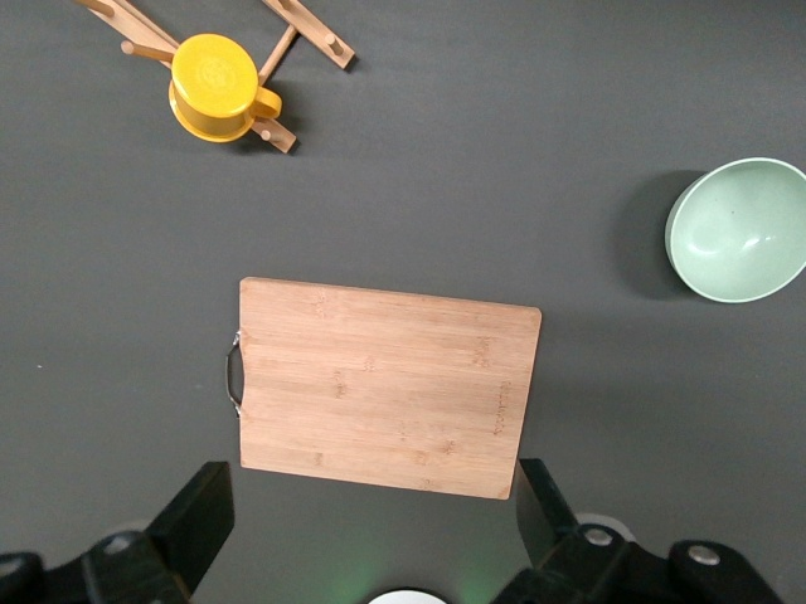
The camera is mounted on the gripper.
Straight-line range from the fingertips to the board located at (387, 389): 394 millimeters.
